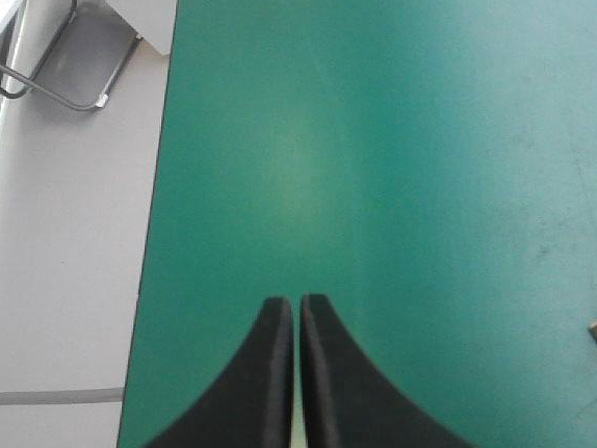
**Question:** I'd like to know the distance between the spot at (125, 330) and the spot at (379, 389). (in metres) No need to be exact.
**Answer:** 1.3 m

**Question:** When you look at this photo, can you tell me which of the two, the spot at (379, 389) or the spot at (513, 210), is positioned farther away from the camera that took it?
**Answer:** The spot at (513, 210)

**Question:** From the camera, how far is the spot at (125, 330)? (in metres) No need to be exact.
**Answer:** 1.3 m

**Question:** Can you measure the spot at (513, 210) to the spot at (100, 205)? (in metres) No need to be exact.
**Answer:** 1.3 m

**Question:** I'm wondering how far the spot at (518, 164) is from the spot at (151, 106). (in metres) No need to be exact.
**Answer:** 1.3 m

**Question:** Is the spot at (151, 106) less than 0.71 m from the camera?
**Answer:** No

